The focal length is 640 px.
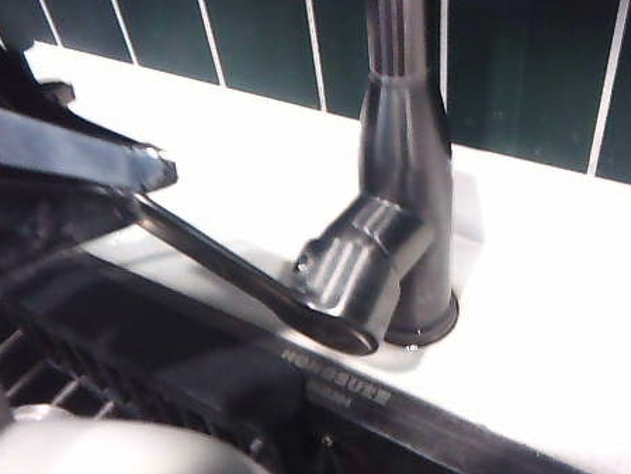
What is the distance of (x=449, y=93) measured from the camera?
0.323 meters

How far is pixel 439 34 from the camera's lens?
11.90 inches

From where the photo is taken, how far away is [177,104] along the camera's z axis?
1.445ft

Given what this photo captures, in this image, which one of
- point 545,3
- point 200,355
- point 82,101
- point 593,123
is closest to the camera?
point 545,3

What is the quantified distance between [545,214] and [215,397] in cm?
18.8

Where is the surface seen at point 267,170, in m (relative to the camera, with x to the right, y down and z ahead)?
(-0.032, -0.044, 0.426)

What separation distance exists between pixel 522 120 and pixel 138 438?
27.5 centimetres

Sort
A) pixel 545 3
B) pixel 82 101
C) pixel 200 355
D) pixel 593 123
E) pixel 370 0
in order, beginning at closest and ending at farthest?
pixel 370 0, pixel 545 3, pixel 593 123, pixel 200 355, pixel 82 101

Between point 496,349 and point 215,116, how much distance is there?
0.768 feet

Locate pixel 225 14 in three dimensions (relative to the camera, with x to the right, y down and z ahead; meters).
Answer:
(-0.052, -0.129, 0.375)

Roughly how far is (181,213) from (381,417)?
20.0 cm

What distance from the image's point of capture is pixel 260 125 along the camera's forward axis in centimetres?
40.4

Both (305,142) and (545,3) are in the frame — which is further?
(305,142)

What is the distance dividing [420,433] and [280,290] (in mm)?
98

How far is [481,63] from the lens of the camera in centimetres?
30.1

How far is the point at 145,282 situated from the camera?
14.51 inches

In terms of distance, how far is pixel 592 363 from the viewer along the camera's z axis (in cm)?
29.8

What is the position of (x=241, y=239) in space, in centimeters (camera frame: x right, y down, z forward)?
(-4.5, 0.2, 39.2)

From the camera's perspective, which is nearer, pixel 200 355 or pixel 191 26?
pixel 200 355

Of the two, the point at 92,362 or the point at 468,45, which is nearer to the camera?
the point at 468,45

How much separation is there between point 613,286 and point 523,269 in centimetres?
4.7

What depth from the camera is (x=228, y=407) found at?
298 millimetres

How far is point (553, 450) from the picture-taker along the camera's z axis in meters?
0.269
